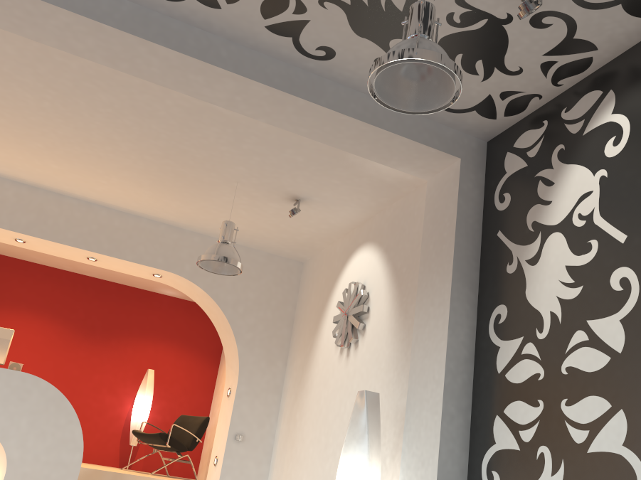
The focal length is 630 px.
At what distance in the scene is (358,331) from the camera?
534cm

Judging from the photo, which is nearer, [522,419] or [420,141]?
[522,419]

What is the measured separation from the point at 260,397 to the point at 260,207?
80.7 inches

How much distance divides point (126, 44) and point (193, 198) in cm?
250

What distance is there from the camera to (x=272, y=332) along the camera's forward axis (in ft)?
22.3

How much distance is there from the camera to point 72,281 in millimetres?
8972

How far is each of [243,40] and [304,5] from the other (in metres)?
0.50

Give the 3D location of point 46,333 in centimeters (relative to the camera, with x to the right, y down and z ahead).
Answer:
(-377, 128, 865)

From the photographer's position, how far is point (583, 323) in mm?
3056

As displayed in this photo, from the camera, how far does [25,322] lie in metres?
8.58

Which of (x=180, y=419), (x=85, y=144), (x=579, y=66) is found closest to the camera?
(x=579, y=66)

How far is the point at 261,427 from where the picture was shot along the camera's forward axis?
6460 millimetres

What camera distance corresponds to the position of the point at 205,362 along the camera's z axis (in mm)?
9419

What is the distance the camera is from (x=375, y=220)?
18.6 feet

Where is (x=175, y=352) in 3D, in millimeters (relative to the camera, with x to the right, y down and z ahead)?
(-2144, 1661, 9284)

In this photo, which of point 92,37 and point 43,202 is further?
point 43,202

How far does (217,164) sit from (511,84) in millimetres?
2495

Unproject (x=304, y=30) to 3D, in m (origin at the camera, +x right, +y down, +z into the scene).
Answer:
(-0.09, -1.16, 3.53)

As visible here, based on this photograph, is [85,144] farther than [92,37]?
Yes

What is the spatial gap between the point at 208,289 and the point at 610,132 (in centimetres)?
445

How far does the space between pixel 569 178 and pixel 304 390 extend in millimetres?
3538

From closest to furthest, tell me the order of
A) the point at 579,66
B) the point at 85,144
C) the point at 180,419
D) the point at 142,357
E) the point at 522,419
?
the point at 522,419, the point at 579,66, the point at 85,144, the point at 180,419, the point at 142,357

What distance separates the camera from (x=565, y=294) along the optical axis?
3.22m
